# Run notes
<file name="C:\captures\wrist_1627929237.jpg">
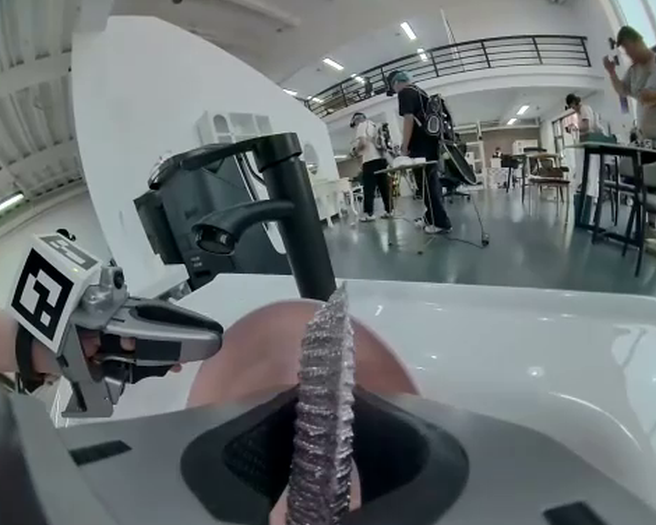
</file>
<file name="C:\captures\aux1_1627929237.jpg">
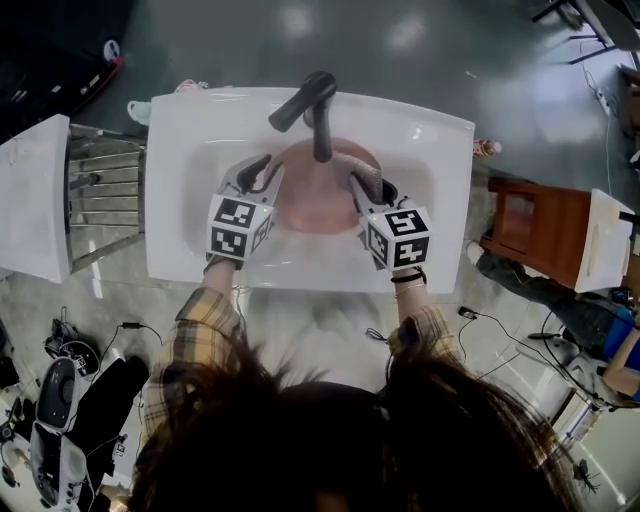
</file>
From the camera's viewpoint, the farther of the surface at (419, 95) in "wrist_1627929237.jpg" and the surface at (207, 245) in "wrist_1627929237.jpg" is the surface at (419, 95) in "wrist_1627929237.jpg".
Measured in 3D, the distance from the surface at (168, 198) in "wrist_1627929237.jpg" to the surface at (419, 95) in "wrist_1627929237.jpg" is 207.2 centimeters.
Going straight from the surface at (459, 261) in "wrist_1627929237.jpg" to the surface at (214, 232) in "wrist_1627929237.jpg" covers 151.9 centimeters.
